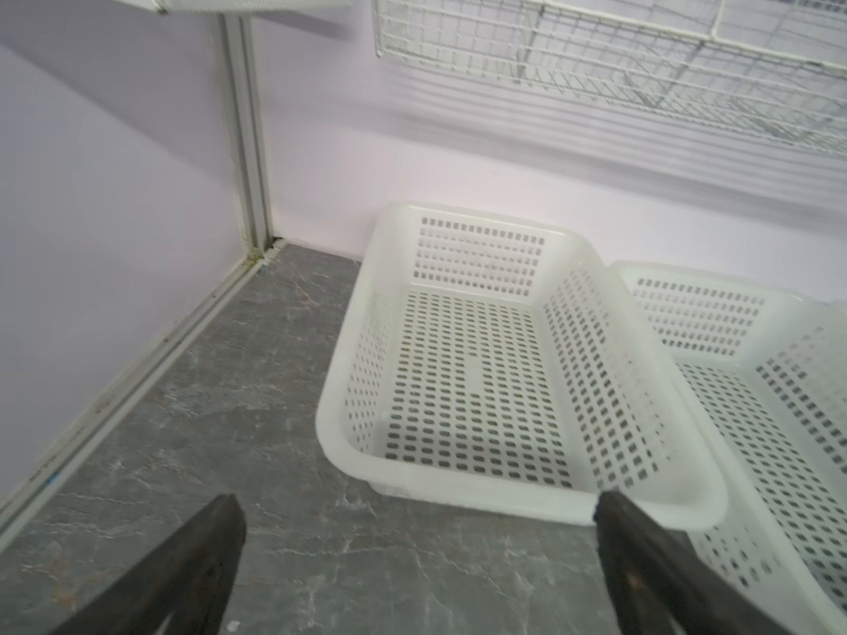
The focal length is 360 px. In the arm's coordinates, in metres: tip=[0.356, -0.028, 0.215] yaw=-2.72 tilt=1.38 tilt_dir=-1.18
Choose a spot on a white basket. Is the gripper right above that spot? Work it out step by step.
White basket: at (502, 400)
Going straight down, the gripper lands: below the image
Offset right in the image ≈ 0.129 m
Offset up in the image ≈ 0.201 m
Image right, in the arm's axes = (cos(yaw), sin(yaw)) = (cos(-2.72), sin(-2.72)) = (-0.912, -0.409)
Image up, in the arm's axes = (-sin(yaw), cos(yaw)) = (0.409, -0.912)
Move = offset right * image right + offset up * image up = 0.129 * (-0.912, -0.409) + 0.201 * (0.409, -0.912) = (-0.035, -0.236) m
Target = tip + move = (0.356, -0.028) + (-0.035, -0.236) = (0.321, -0.264) m
Length of the move = sqrt((-0.035)^2 + (-0.236)^2) = 0.239 m
Lined up (within 0.02 m)? 0.239 >= 0.02, so no
